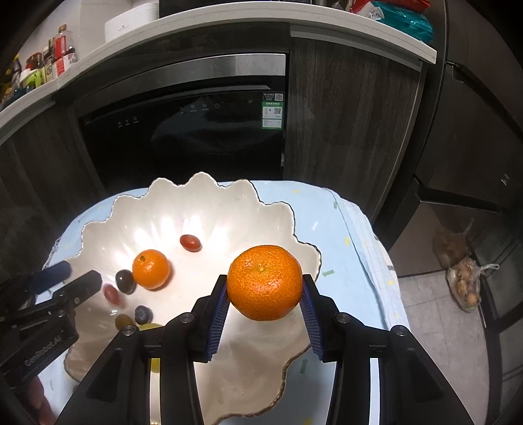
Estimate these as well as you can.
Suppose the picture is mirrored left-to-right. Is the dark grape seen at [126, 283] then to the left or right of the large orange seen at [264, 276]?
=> right
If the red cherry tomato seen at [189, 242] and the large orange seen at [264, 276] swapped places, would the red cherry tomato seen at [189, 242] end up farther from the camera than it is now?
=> no
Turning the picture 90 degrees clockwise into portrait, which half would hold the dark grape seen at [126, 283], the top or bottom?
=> top
